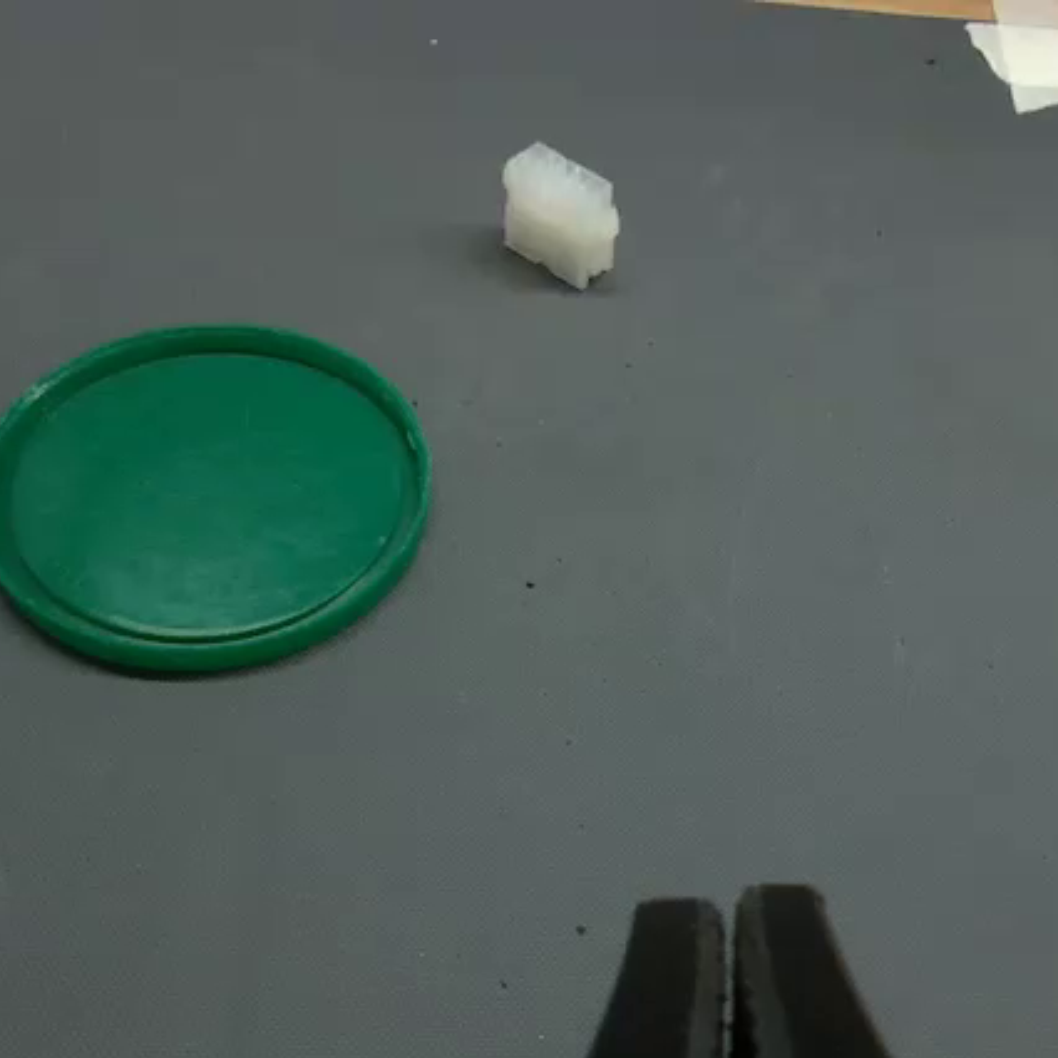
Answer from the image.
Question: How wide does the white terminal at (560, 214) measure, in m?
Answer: Probably around 0.030 metres.

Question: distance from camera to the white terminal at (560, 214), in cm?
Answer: Roughly 34.4 centimetres from the viewpoint.

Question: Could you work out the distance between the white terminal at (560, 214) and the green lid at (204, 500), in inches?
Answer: My estimate is 4.1 inches.

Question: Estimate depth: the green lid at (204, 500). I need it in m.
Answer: The camera is 0.301 metres from the green lid at (204, 500).

